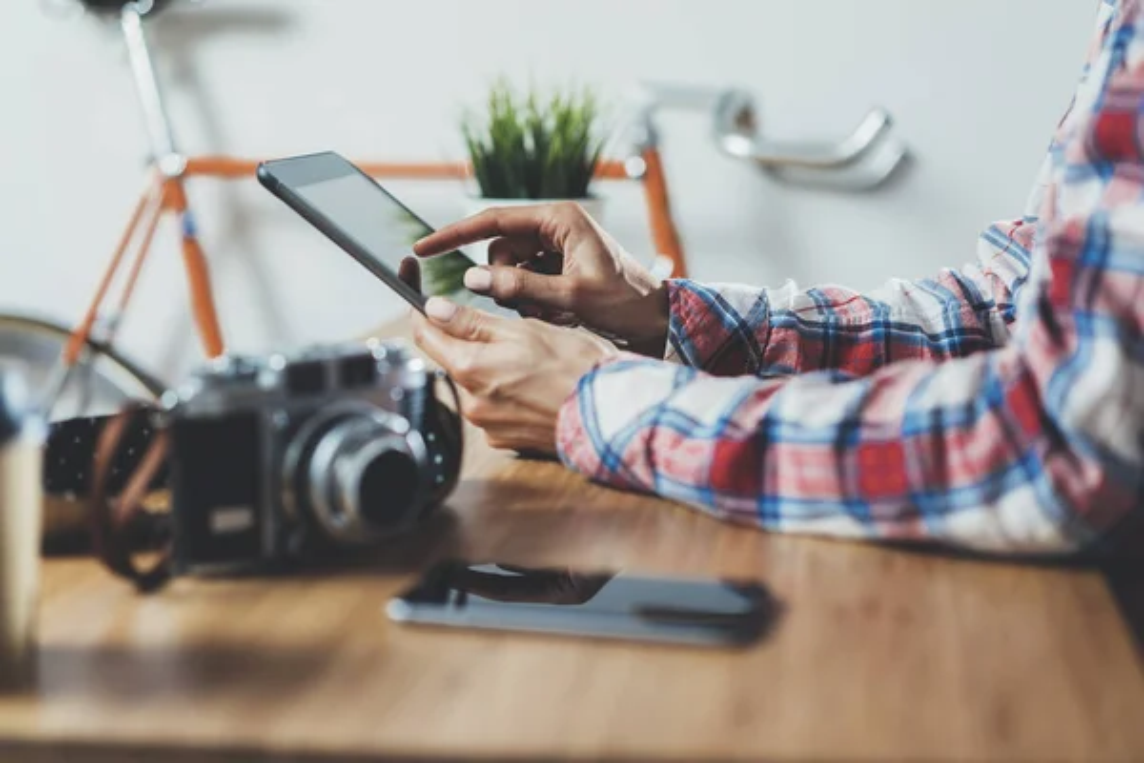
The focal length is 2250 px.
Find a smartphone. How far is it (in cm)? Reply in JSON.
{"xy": [588, 605], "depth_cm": 89.9}
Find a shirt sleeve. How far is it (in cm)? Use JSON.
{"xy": [851, 317], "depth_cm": 133.3}
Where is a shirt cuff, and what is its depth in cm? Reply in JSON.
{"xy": [578, 426], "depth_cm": 106.6}
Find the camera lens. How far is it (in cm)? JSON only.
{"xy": [357, 474], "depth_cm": 92.4}
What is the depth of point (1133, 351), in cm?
93.4
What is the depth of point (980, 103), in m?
2.355
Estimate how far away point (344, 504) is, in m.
0.934
